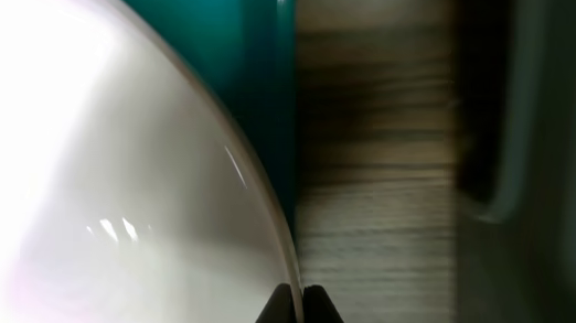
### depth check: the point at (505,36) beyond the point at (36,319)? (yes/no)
No.

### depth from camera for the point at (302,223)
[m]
The depth is 0.12 meters.

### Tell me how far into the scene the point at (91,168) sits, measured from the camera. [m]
About 0.11 meters.

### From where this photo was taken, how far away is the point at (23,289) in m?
About 0.13 meters.

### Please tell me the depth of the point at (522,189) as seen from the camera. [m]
About 0.11 meters.

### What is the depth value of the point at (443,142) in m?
Maybe 0.11 meters.

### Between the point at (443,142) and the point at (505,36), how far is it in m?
About 0.03 meters, straight-line.

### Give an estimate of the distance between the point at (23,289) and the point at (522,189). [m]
roughly 0.17 meters

